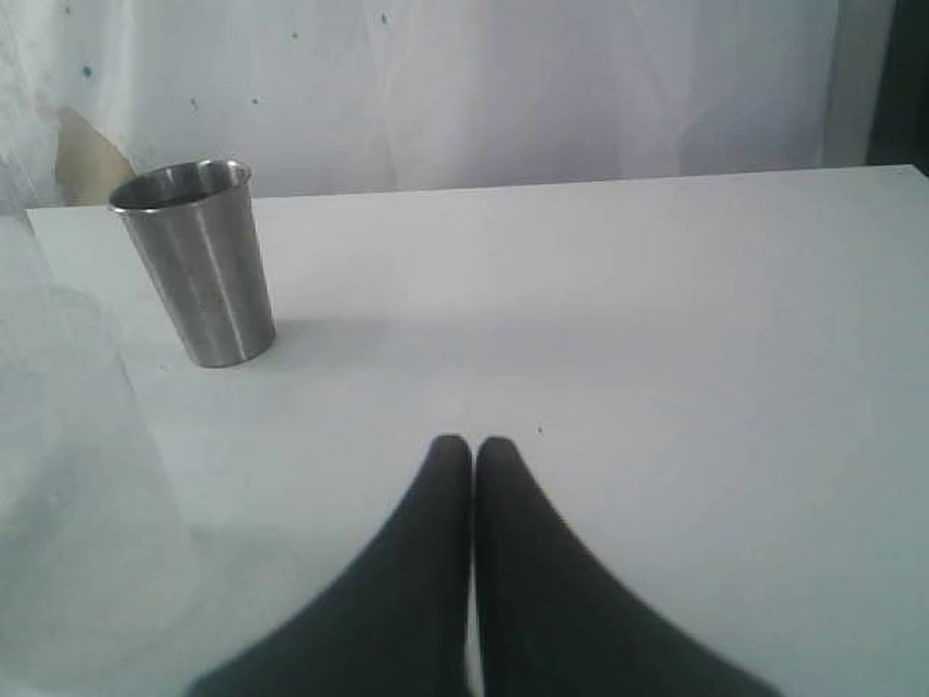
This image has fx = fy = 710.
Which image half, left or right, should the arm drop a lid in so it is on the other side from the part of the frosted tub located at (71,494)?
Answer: right
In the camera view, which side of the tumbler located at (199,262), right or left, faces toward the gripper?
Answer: right
